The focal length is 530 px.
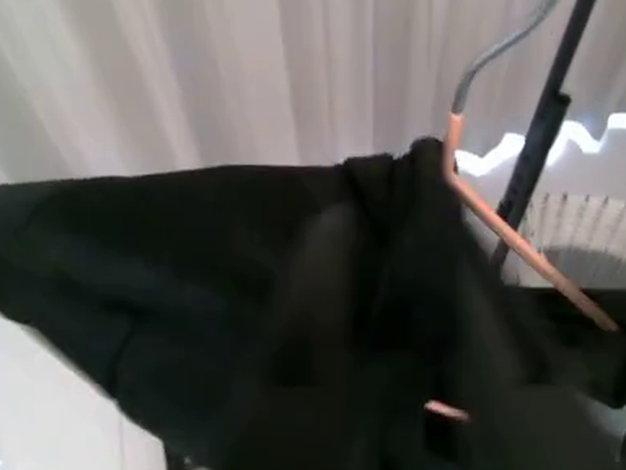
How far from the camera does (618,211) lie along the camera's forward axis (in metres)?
0.956

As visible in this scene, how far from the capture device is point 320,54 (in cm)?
125.2

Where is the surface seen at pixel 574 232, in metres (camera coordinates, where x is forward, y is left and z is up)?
(1.026, -0.522, 0.005)

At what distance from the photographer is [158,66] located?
118.1 cm

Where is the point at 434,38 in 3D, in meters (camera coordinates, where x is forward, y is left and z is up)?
(1.280, -0.298, 0.480)

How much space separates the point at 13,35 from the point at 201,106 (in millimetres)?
395

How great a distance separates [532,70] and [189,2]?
0.943 meters

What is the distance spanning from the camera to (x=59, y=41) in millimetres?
1088

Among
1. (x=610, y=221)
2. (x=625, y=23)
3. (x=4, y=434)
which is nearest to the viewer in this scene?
(x=610, y=221)

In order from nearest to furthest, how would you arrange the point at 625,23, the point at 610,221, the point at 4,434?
1. the point at 610,221
2. the point at 4,434
3. the point at 625,23

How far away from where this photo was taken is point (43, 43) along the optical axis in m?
1.085

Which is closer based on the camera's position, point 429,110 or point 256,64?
point 256,64

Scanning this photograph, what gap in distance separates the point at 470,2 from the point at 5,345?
1.388 metres

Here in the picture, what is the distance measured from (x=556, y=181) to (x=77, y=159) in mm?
1343

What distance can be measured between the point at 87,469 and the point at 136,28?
927 mm

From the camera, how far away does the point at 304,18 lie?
1.173 metres

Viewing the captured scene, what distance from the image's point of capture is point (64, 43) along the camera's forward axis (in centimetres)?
109.3

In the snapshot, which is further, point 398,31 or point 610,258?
point 398,31

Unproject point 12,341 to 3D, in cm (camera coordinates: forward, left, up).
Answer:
(132.8, 72.8, -26.0)

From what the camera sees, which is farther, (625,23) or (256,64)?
(625,23)

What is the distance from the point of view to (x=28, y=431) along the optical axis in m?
1.200

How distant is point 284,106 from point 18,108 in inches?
23.15

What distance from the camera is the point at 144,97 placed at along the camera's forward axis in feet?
4.037
